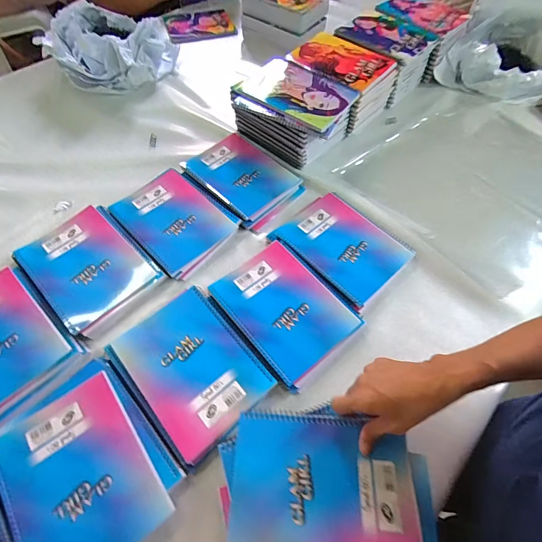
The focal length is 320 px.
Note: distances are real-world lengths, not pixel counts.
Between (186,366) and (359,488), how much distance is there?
25.8 centimetres

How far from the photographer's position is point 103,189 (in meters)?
0.65

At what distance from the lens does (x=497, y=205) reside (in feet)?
2.26

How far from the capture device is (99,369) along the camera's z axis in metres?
0.45

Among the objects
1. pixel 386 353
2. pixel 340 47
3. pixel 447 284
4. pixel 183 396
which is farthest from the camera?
pixel 340 47

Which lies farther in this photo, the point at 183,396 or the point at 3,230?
the point at 3,230

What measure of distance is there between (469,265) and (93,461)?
65.1 cm

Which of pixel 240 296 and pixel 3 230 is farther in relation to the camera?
pixel 3 230

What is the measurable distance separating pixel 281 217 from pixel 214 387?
0.33 m

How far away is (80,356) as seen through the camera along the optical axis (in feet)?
1.53

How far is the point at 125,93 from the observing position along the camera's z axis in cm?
81.9

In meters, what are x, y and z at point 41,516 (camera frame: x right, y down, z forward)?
(-0.255, 0.273, 0.360)

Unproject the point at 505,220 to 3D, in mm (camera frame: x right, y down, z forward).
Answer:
(480, -103, 662)

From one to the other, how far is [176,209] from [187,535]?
482 millimetres

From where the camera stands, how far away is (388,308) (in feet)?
1.76

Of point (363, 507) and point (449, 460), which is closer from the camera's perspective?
point (363, 507)

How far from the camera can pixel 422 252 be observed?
1.892ft

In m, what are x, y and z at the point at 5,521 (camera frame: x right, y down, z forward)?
(-0.292, 0.276, 0.357)

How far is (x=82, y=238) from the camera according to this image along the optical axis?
558mm

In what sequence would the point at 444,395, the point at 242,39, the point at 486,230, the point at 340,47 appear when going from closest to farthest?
the point at 444,395 < the point at 486,230 < the point at 340,47 < the point at 242,39

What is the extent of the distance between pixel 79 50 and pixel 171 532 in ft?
3.06

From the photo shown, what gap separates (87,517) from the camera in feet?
1.20

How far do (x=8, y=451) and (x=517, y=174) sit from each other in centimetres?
105.6
